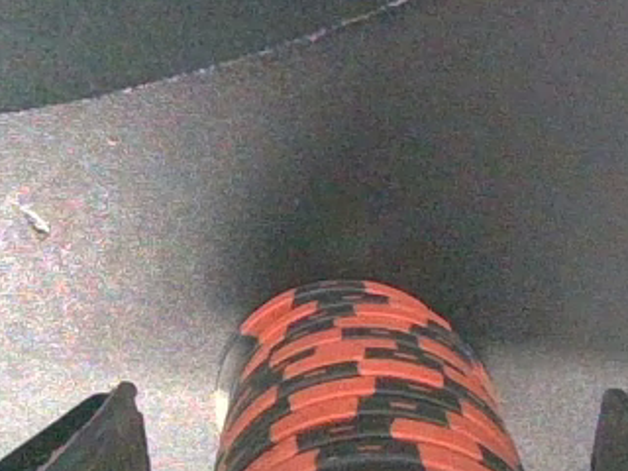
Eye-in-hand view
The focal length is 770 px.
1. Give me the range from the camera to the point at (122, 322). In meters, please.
It's roughly 0.121 m from the lens.
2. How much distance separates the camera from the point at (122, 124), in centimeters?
Maybe 11.0 cm.
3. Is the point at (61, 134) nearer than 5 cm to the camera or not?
No
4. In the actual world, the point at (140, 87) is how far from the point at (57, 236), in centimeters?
About 2.6 cm apart.
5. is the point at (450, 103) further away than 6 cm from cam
Yes
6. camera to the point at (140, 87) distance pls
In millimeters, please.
Roughly 107 mm.
